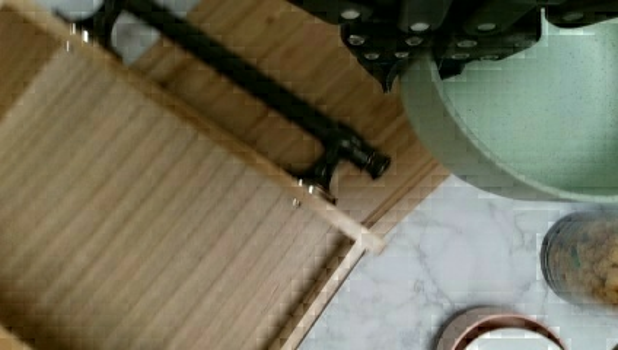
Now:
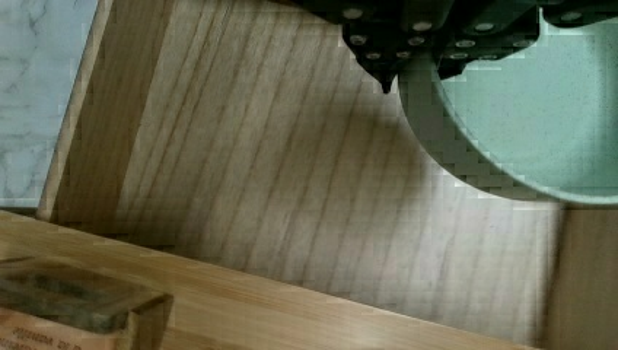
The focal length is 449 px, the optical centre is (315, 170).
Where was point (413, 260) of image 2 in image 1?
[150, 322]
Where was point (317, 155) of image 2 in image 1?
[112, 211]
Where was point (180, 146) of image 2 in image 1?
[12, 164]
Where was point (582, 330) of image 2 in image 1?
out of view
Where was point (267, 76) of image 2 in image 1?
[100, 135]
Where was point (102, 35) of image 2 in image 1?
out of view
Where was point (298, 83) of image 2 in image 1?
[121, 150]
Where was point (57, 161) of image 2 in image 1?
out of view
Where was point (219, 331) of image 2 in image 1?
out of view
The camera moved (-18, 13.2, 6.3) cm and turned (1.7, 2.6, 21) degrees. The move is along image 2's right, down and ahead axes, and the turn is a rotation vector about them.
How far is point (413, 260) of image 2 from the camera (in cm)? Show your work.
Match in image 1: (150, 322)
Lens distortion: small
Corrected for the turn = (150, 322) rotated by (-1.7, -2.6, -21) degrees = (195, 394)
Parallax in x = 195 - 413 = -218 px
Pixels from centre = 195 - 315 = -120 px
Depth = (focal length * move right - pixels from centre * move ahead) / parallax = (449 * (-18) - (-120) * 6.3) / (-218) = (-8082 - (-756)) / (-218) = -7326 / (-218) = 33.6 cm
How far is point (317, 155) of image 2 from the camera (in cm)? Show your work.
Match in image 1: (112, 211)
Lens distortion: small
Corrected for the turn = (112, 211) rotated by (-1.7, -2.6, -21) degrees = (118, 301)
Parallax in x = 118 - 317 = -199 px
Pixels from centre = 118 - 315 = -197 px
Depth = (focal length * move right - pixels from centre * move ahead) / parallax = (449 * (-18) - (-197) * 6.3) / (-199) = (-8082 - (-1241.1)) / (-199) = -6840.9 / (-199) = 34.4 cm
